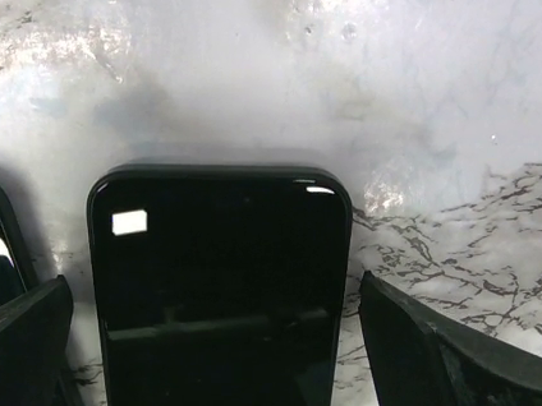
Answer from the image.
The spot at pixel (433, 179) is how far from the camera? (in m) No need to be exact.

About 0.15 m.

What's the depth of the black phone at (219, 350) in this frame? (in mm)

150 mm, roughly.

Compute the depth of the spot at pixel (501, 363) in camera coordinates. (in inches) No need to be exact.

Estimated at 3 in.

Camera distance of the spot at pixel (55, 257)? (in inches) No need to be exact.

It's about 6 in away.

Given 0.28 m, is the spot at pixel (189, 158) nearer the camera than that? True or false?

True.

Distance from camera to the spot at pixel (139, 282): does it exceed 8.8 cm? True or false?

True.

